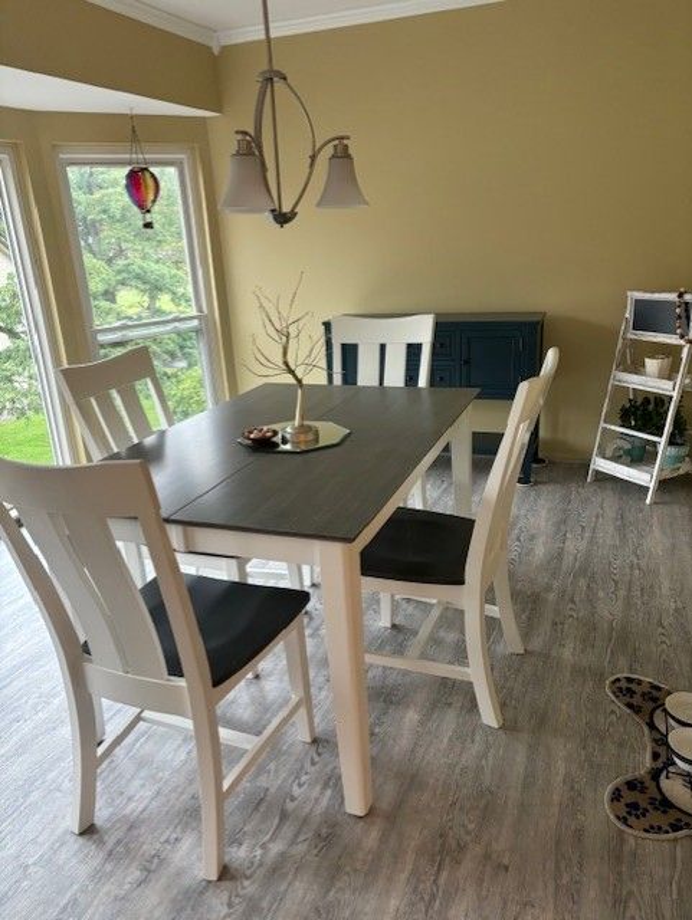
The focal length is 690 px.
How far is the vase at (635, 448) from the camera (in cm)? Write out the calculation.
Edges: (634, 436), (634, 463)
Physical size ≈ 14.1 cm
Size in pixels = 463 - 436 = 27 px
Distance = focal length * physical size / size in pixels = 690 * 14.1 / 27 = 360.3 cm
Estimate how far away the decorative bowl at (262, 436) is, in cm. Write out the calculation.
Edges: (241, 436), (279, 434)
Physical size ≈ 11.2 cm
Size in pixels = sqrt((279 - 241)^2 + (436 - 434)^2) = 38 px
Distance = focal length * physical size / size in pixels = 690 * 11.2 / 38 = 203.4 cm
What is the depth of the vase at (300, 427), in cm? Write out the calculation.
Edges: (298, 385), (317, 444)
Physical size ≈ 18.7 cm
Size in pixels = sqrt((317 - 298)^2 + (444 - 385)^2) = 62 px
Distance = focal length * physical size / size in pixels = 690 * 18.7 / 62 = 208.1 cm
